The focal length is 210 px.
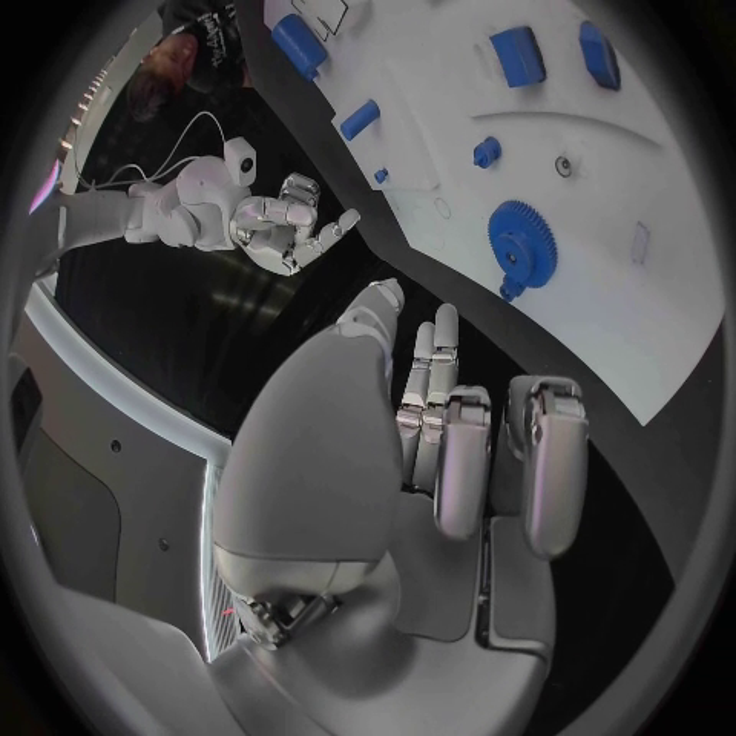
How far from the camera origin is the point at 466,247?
204mm

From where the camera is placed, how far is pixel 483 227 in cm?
15.7

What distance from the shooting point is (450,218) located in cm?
19.1

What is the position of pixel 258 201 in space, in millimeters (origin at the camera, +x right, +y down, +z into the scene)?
(-136, -163, 199)

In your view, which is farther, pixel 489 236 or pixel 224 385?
pixel 224 385

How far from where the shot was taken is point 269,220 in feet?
0.692

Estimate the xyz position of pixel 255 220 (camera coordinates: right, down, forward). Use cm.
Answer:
(-14.2, -14.7, 20.8)

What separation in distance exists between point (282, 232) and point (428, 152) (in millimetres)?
208

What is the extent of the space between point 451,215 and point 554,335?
14.2 cm

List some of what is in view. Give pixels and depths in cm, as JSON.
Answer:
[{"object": "gear", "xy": [528, 233], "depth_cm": 10.5}]

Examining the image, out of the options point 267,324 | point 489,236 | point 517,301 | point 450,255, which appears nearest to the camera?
point 489,236

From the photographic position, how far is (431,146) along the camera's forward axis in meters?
0.133

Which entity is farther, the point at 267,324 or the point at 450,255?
the point at 267,324

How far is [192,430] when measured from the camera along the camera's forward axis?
133.5cm

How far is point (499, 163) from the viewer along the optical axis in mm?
96

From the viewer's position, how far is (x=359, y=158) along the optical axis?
9.15 inches

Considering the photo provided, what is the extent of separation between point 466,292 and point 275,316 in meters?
0.917

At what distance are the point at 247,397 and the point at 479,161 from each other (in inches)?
57.26
